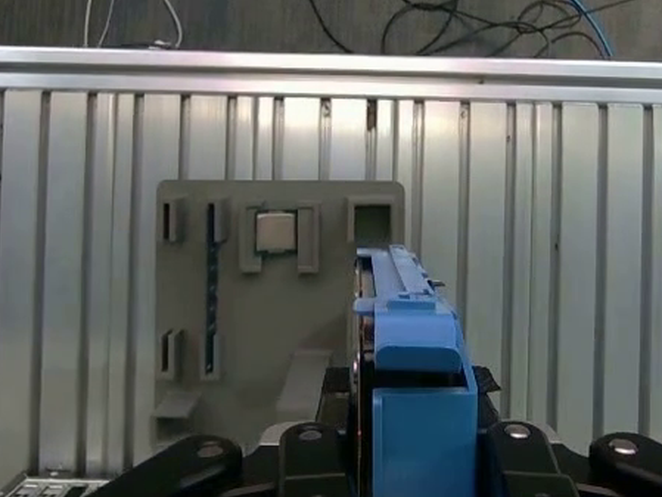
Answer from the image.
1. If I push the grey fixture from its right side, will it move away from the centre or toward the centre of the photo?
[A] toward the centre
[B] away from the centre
B
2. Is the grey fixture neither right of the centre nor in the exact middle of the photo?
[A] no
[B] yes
B
